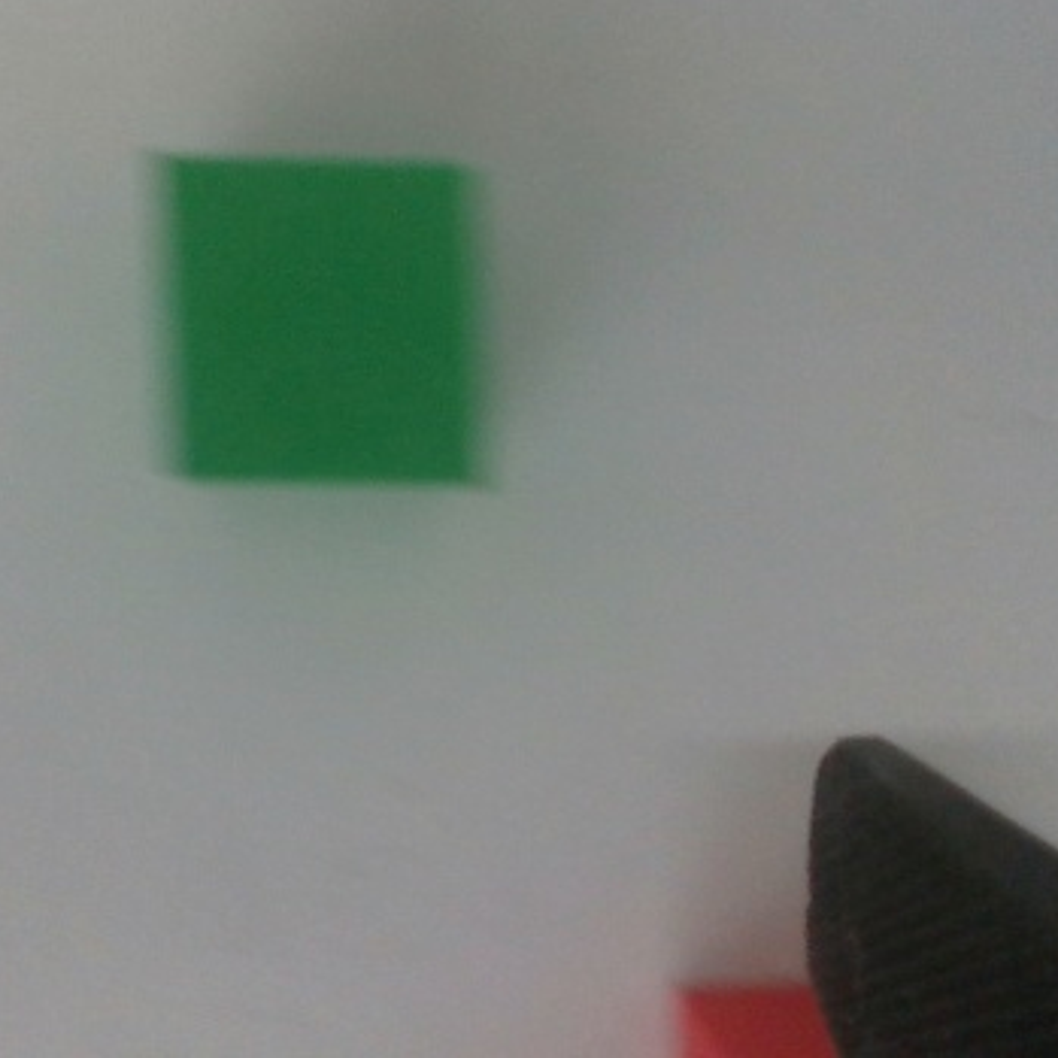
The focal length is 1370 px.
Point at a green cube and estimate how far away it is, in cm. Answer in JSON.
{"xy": [316, 319], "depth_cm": 21.3}
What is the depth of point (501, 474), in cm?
27.2
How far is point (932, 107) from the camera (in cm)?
27.3
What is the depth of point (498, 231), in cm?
27.0
